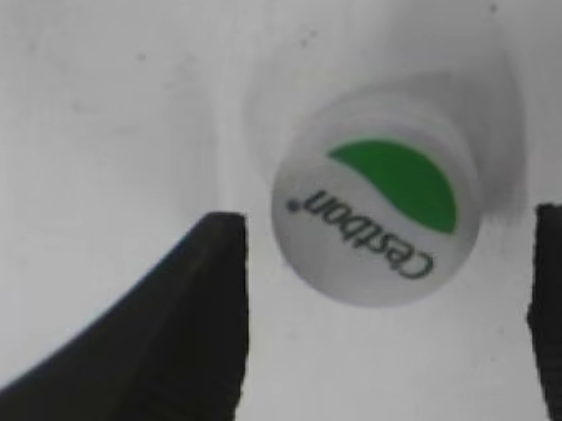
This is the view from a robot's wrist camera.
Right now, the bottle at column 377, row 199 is 15 millimeters from the gripper tips.
